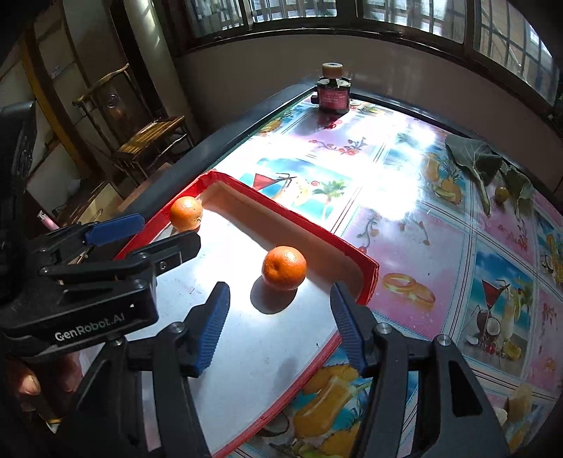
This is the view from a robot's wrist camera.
> Going by depth from the camera, is pixel (412,247) the nearer one relative to pixel (185,99)?
yes
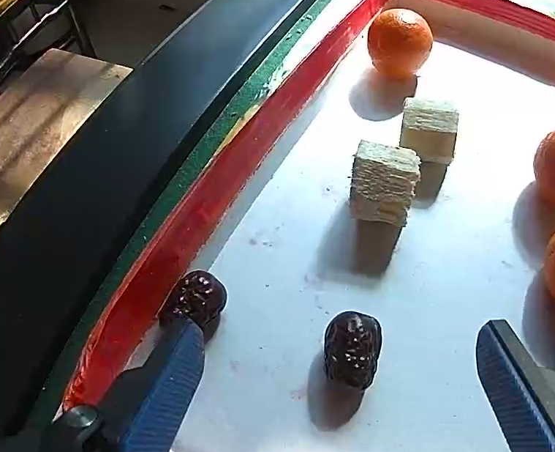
> Going by depth from the camera, is pixel (496,135) the nearer one relative to pixel (263,392)?
no
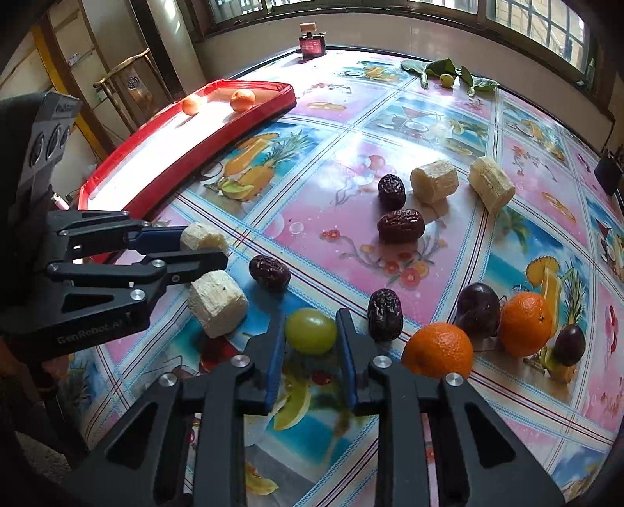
> Going by depth from the camera, is the orange at pixel (438,350) the nearer one relative to the green grape at pixel (311,330)?
yes
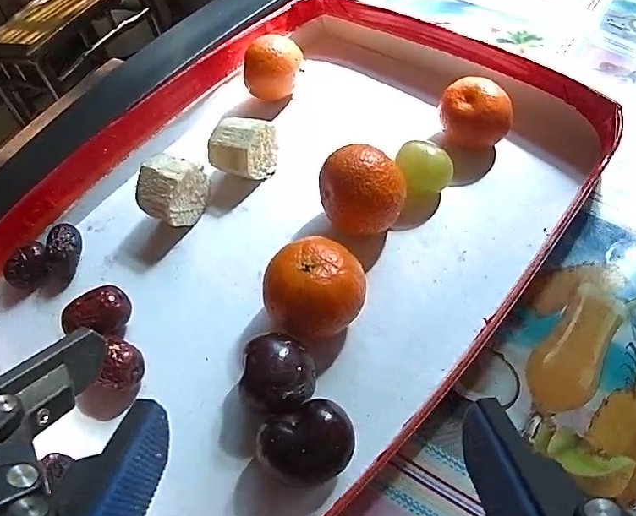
> Going by depth from the camera, is pixel (358,341) the nearer one relative to pixel (376,57)?
yes
